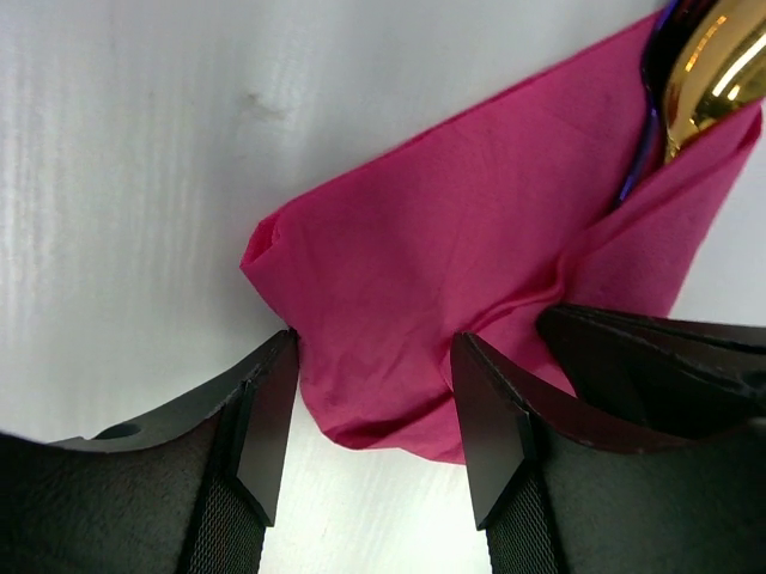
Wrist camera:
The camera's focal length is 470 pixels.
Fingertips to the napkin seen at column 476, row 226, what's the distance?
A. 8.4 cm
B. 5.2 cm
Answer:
B. 5.2 cm
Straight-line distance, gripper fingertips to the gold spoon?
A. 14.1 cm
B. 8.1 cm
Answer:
A. 14.1 cm
